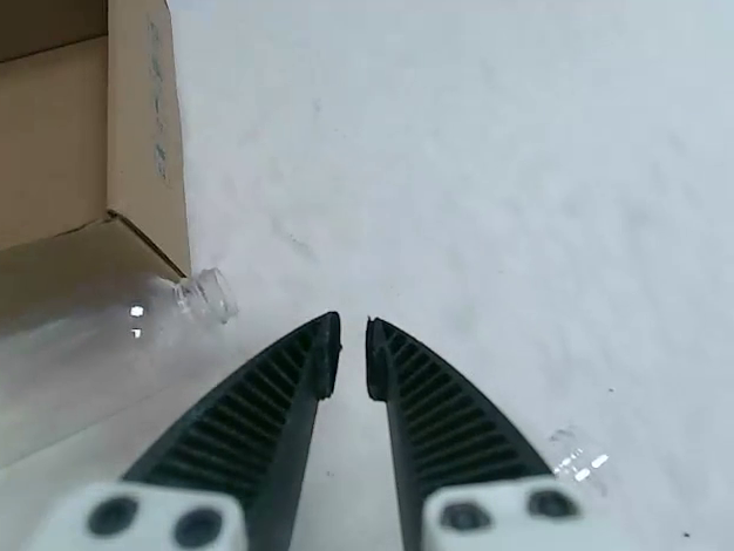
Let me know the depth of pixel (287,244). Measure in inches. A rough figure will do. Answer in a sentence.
Pixel (287,244) appears at a camera distance of 8 inches.
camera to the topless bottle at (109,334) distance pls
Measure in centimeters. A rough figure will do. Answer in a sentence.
From the lens, the topless bottle at (109,334) is about 20 centimeters away.
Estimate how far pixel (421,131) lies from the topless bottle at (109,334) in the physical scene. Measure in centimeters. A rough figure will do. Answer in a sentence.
Pixel (421,131) lies at a distance from the topless bottle at (109,334) of about 15 centimeters.
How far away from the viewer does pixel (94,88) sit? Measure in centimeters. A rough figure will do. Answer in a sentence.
The distance between the lens and pixel (94,88) is 25 centimeters.
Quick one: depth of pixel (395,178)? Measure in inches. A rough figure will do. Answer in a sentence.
The distance from the camera to pixel (395,178) is 8 inches.
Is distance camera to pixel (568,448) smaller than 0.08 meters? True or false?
False
